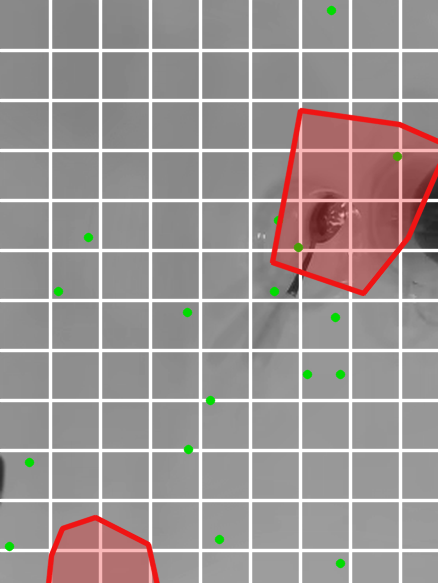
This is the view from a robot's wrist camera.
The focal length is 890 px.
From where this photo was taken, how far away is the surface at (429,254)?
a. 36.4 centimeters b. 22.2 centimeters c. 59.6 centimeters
c.
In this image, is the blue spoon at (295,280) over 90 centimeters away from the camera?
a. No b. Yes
a.
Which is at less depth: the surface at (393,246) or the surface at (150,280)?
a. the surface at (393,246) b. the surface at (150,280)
b.
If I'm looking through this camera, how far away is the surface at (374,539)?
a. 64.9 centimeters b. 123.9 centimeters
a.
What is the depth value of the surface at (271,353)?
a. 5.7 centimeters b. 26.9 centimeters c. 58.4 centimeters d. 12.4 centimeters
c.
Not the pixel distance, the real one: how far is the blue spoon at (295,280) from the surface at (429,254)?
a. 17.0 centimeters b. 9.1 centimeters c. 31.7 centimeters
b.
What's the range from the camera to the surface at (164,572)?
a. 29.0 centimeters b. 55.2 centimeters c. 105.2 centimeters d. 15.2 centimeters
b.
